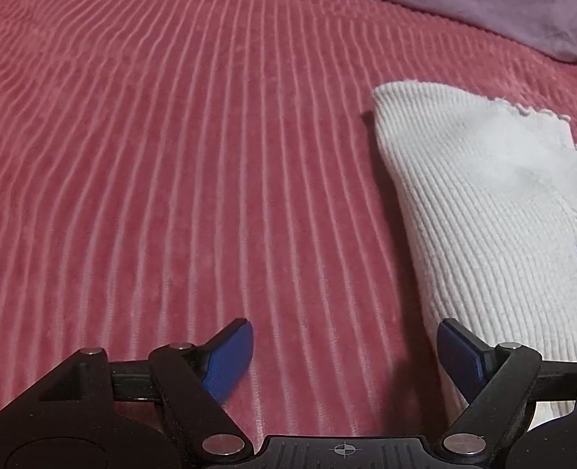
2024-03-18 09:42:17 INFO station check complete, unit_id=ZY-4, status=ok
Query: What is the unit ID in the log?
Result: ZY-4
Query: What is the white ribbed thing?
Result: A piece of knit fabric
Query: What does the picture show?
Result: A gripper is held over a reddish-pink striped cover with a white ribbed cloth on the right and some purple fabric at the top right.
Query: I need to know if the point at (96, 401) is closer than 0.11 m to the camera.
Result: yep
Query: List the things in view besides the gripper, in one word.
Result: Fabrics
